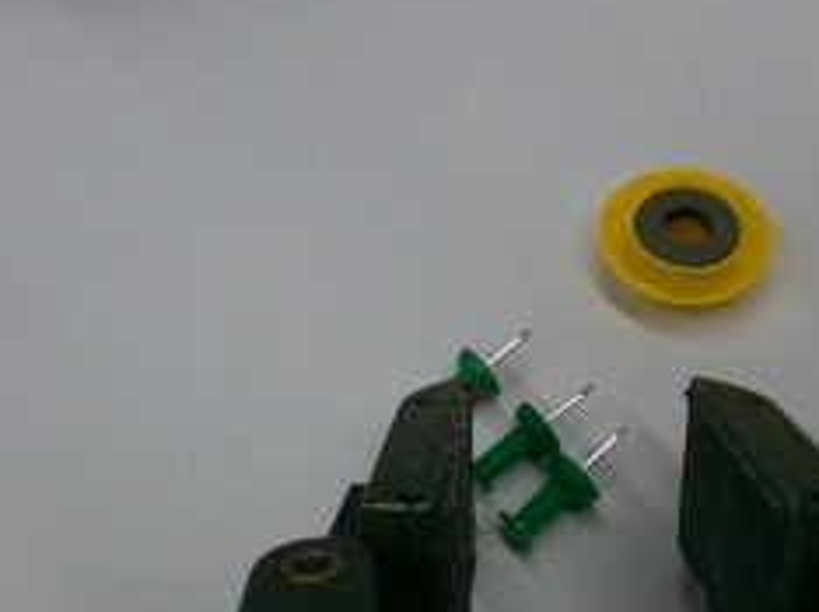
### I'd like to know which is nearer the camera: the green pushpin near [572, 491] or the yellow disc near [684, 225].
the green pushpin

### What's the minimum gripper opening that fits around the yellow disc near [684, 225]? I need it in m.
0.028 metres

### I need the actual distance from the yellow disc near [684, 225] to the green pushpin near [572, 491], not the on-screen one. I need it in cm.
5.2 centimetres

